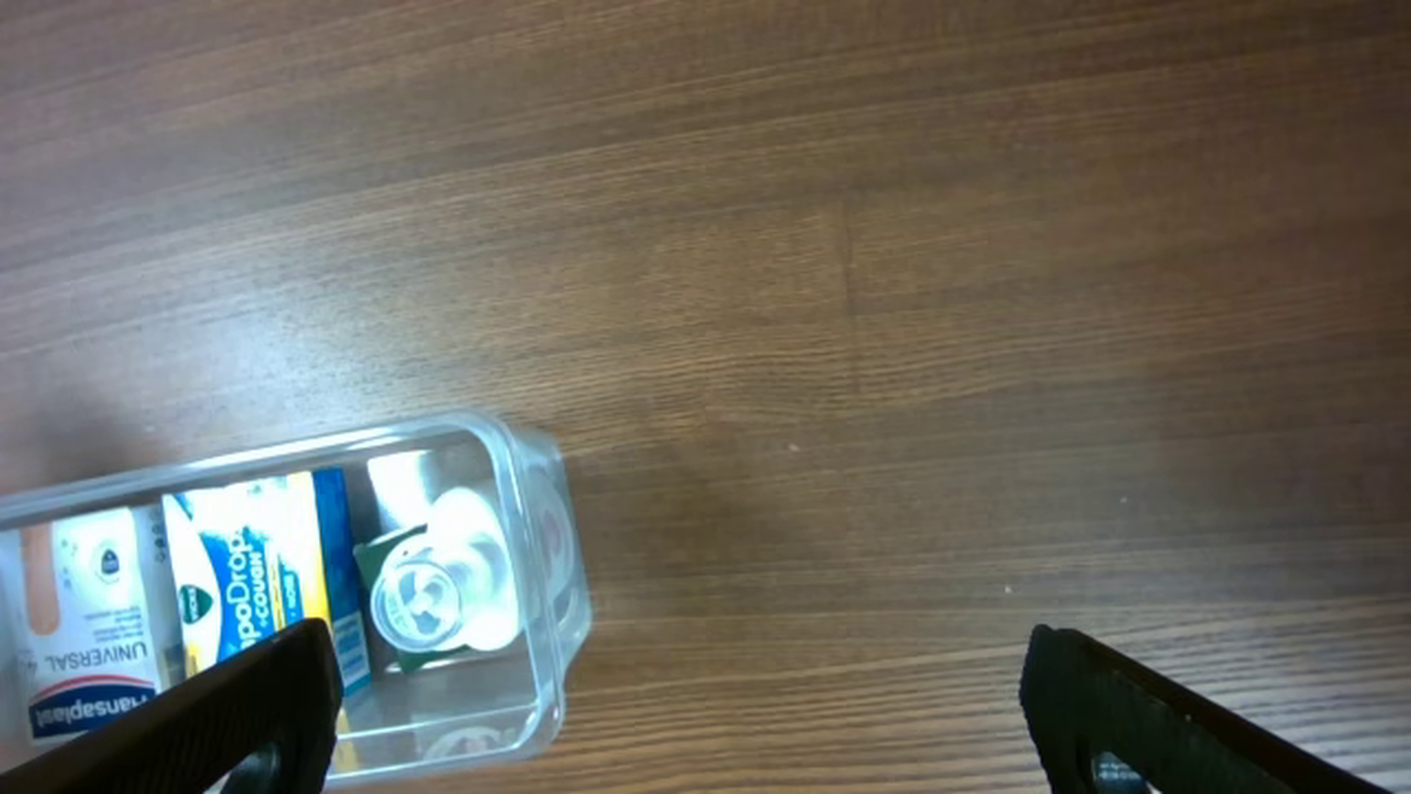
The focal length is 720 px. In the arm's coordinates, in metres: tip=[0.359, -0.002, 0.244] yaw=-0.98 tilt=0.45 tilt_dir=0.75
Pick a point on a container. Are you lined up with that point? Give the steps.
Container: pixel (488, 565)
Spot straight below the gripper: (742, 475)
Offset right in the picture ≈ -0.111 m
Offset up in the picture ≈ -0.038 m
Picture right, in the arm's axes = (cos(yaw), sin(yaw)) = (cos(-0.98), sin(-0.98)) = (0.557, -0.830)
Picture up, in the arm's axes = (-sin(yaw), cos(yaw)) = (0.830, 0.557)
Move = offset right × picture right + offset up × picture up = -0.111 × (0.557, -0.830) + (-0.038) × (0.830, 0.557) = (-0.093, 0.071) m
New position = tip + move = (0.359, -0.002) + (-0.093, 0.071) = (0.266, 0.069) m
Length of the move = √((-0.093)² + 0.071²) = 0.117 m
Lined up (within 0.02 m)? 0.117 ≥ 0.02, so no
